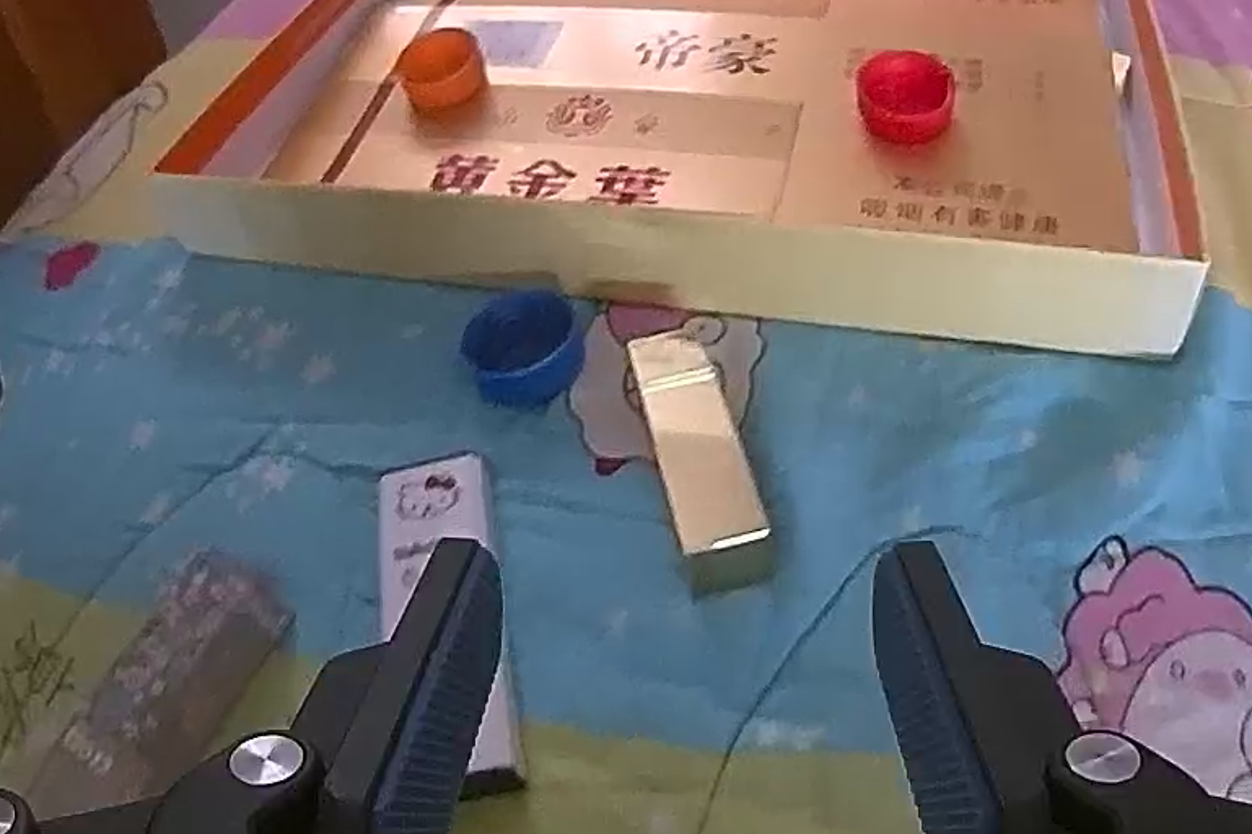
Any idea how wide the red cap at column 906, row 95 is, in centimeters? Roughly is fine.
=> 3 centimeters.
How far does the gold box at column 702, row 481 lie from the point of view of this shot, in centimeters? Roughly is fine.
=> 20 centimeters.
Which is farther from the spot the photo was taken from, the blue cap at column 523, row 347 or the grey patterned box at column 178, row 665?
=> The blue cap.
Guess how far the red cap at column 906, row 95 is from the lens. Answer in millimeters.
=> 307 millimeters.
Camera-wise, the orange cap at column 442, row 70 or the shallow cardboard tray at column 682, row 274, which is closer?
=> The shallow cardboard tray.
